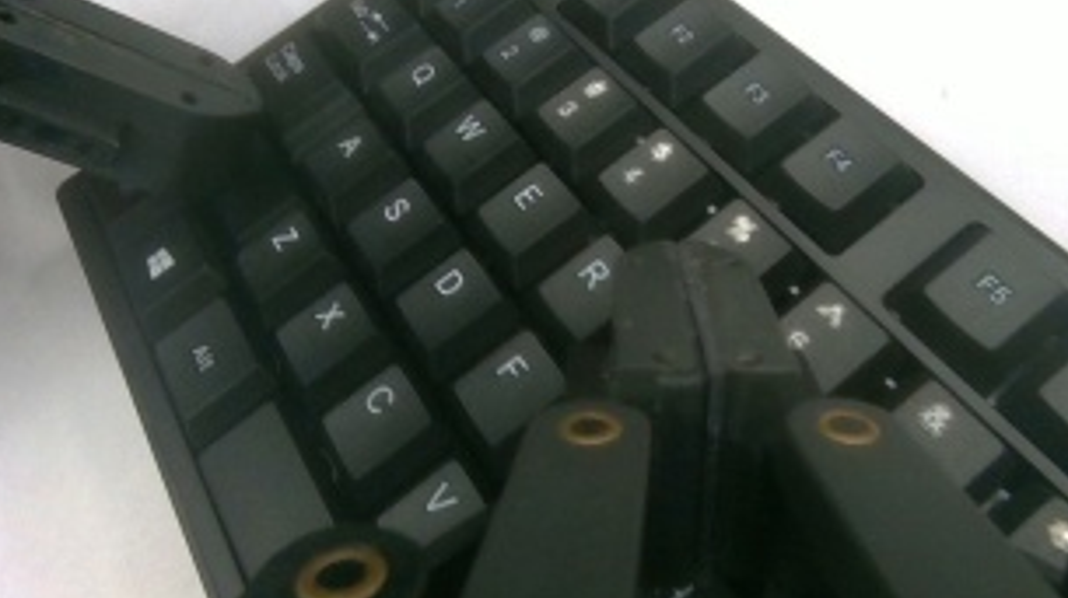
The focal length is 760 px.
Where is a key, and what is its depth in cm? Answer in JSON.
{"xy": [218, 382], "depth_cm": 12.4}
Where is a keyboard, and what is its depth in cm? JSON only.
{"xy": [541, 110], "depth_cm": 13.3}
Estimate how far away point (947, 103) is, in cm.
14.6
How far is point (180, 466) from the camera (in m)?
0.12
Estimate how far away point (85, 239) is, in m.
0.15
